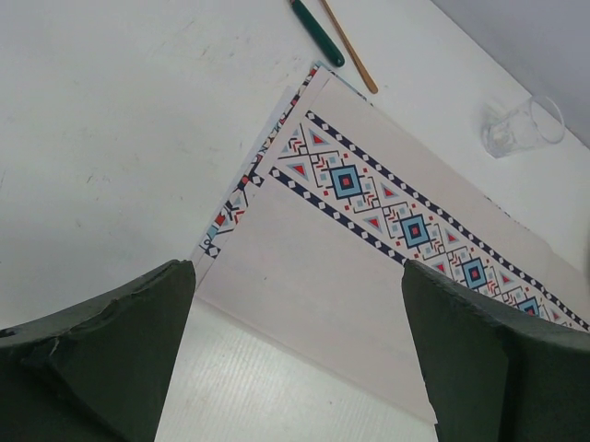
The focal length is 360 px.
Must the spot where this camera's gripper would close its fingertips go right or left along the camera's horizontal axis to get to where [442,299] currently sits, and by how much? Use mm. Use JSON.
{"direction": "right", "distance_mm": 44}

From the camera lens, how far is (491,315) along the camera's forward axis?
0.288 feet

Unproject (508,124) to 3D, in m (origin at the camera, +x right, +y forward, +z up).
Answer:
(0.261, 0.439, 0.123)

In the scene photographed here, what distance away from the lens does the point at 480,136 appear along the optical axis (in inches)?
18.79

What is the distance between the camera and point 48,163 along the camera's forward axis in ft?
0.887

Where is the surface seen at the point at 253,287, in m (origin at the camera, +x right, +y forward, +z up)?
(-0.036, 0.314, -0.055)

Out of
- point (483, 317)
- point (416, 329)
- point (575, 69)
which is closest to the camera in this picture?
point (483, 317)

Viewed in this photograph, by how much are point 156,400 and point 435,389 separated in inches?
3.48

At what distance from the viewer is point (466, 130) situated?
0.468 metres

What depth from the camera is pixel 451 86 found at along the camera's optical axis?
1.555 ft

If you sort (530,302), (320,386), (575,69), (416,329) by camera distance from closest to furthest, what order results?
(416,329) → (320,386) → (530,302) → (575,69)

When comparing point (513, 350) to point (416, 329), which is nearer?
point (513, 350)

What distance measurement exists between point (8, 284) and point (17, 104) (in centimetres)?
13.4

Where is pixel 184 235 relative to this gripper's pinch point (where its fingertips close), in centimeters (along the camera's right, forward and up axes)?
(-9.2, 15.0, 0.9)

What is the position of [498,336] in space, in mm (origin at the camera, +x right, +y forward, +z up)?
(44, 77, -24)

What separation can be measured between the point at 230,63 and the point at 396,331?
1.023 ft

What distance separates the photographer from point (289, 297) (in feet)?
1.066

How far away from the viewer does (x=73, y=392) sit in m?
0.072

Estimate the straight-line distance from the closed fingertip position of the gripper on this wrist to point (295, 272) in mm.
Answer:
185

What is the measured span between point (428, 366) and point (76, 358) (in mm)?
102

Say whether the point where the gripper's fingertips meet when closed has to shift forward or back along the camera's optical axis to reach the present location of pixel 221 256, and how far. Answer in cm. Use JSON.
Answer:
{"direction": "forward", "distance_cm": 15.9}

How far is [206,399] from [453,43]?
0.526 m

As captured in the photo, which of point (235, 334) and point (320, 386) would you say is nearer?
point (235, 334)

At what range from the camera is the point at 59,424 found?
7.1 cm

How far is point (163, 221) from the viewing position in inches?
11.62

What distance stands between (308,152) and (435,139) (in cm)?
18.0

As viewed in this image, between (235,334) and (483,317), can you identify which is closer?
(483,317)
